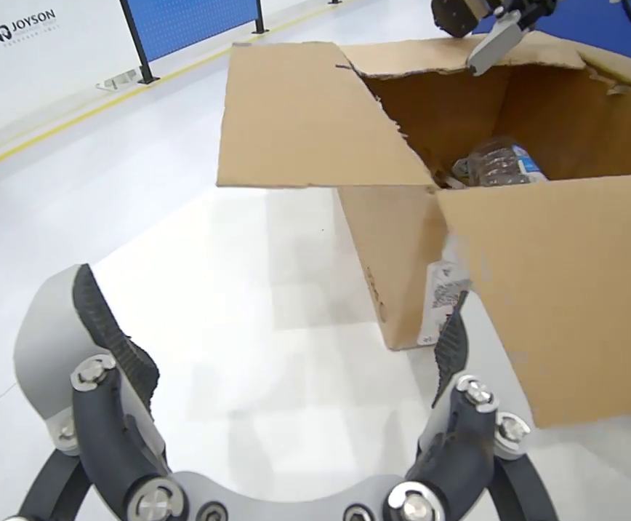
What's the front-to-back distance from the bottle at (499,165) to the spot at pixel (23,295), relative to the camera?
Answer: 0.78 m
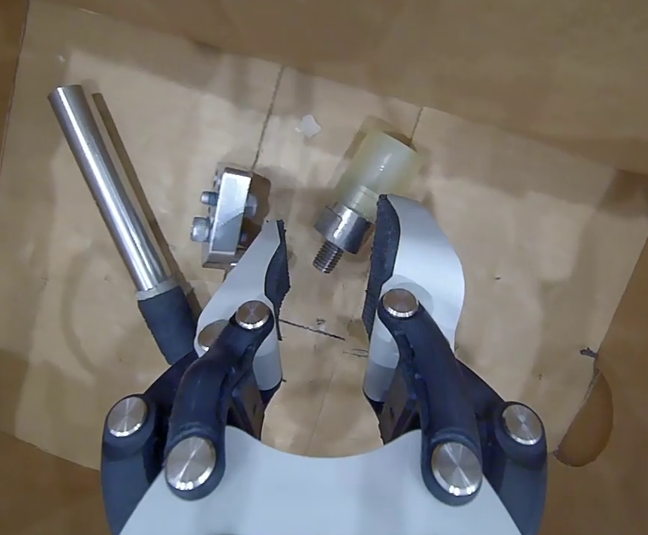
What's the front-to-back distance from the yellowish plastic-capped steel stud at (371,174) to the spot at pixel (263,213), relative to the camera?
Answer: 0.02 m
